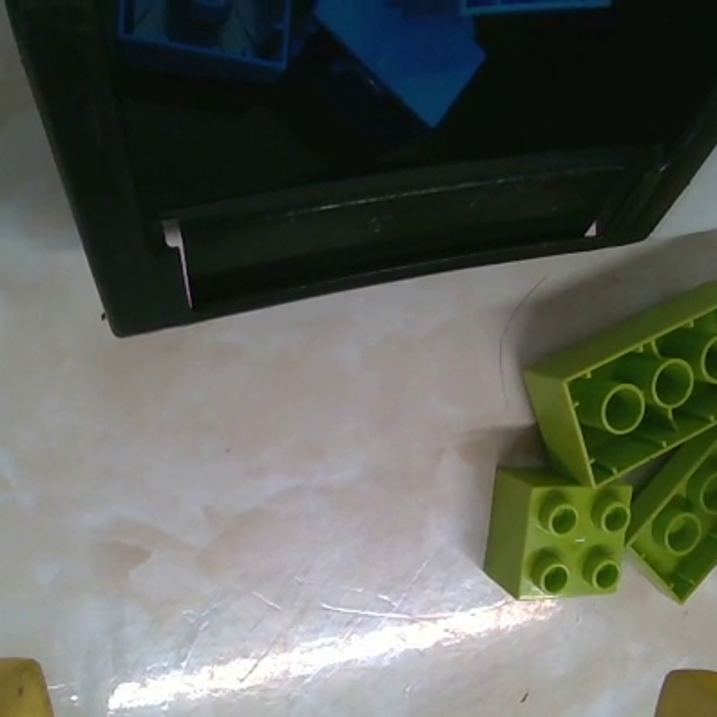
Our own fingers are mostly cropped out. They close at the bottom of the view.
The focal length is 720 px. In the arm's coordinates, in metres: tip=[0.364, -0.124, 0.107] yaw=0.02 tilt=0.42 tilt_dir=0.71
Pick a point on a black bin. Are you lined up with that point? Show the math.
Black bin: at (397, 227)
Going straight down, the gripper lands at: (233, 510)
Error right in the picture ≈ 0.026 m
Error up in the picture ≈ 0.065 m
Picture right, in the arm's axes = (cos(yaw), sin(yaw)) = (cos(0.02), sin(0.02)) = (1.000, 0.020)
Picture up, in the arm's axes = (-sin(yaw), cos(yaw)) = (-0.020, 1.000)
Move = error right × picture right + error up × picture up = 0.026 × (1.000, 0.020) + 0.065 × (-0.020, 1.000) = (0.025, 0.066) m
New position = tip + move = (0.364, -0.124) + (0.025, 0.066) = (0.389, -0.058) m
Distance to move = √(0.025² + 0.066²) = 0.071 m
Lined up (within 0.02 m)? 0.071 ≥ 0.02, so no
